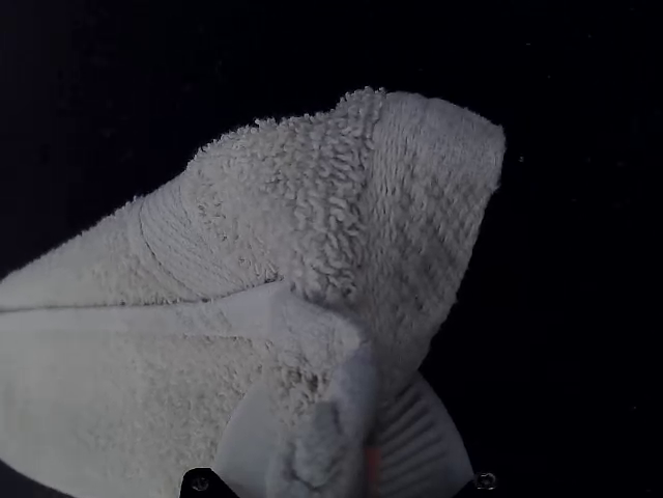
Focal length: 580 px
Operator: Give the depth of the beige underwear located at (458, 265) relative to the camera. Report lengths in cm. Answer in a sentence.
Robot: I don't see the beige underwear anywhere in the frame.
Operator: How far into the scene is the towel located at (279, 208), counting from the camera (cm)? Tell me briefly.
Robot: Roughly 12.9 centimetres from the viewpoint.
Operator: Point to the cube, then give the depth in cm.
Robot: I can't find the cube in this picture.
